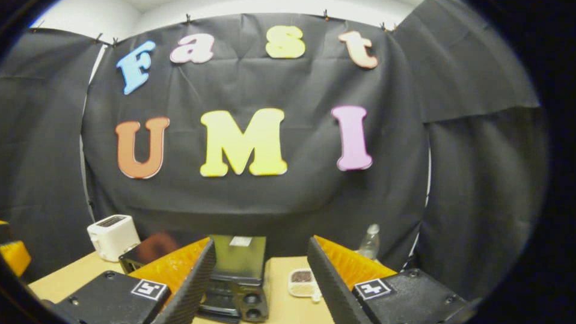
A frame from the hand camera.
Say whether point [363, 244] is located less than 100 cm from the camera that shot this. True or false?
true
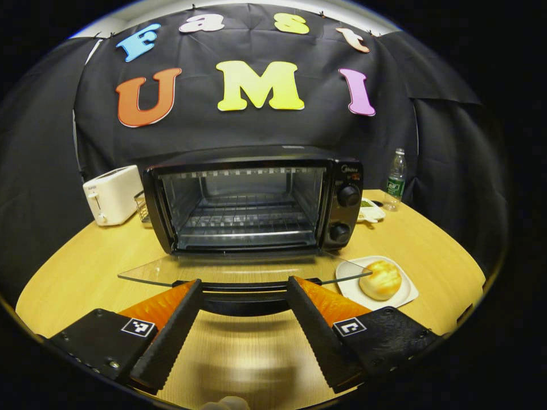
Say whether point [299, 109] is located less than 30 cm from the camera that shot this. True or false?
false
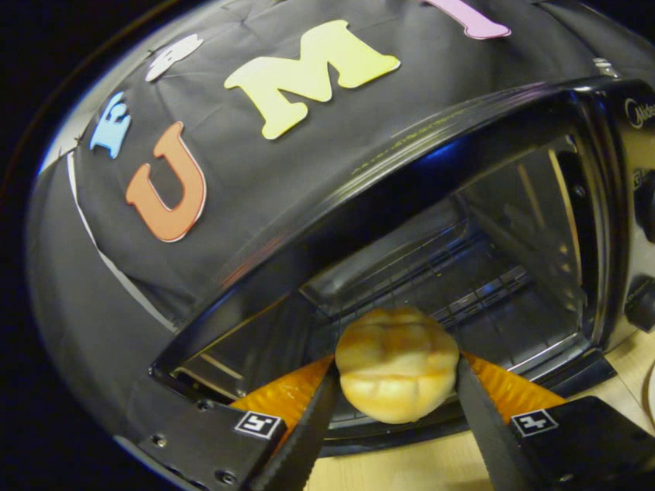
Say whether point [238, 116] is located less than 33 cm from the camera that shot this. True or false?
false
